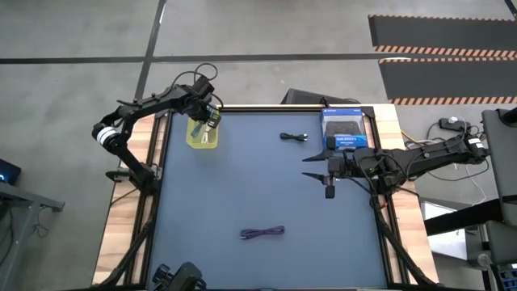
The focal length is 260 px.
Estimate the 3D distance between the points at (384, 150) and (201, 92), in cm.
60.9
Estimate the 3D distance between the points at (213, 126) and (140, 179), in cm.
31.8
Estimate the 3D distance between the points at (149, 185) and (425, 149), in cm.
91.2
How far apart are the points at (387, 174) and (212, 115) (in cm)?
63.2
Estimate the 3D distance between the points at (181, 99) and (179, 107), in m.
0.031
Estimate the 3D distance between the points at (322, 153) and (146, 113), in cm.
52.8
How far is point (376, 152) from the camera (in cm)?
67.1
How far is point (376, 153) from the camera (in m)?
0.671
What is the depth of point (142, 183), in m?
0.919
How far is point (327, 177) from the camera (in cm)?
76.4
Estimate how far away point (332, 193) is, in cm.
73.3
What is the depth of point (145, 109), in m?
0.731
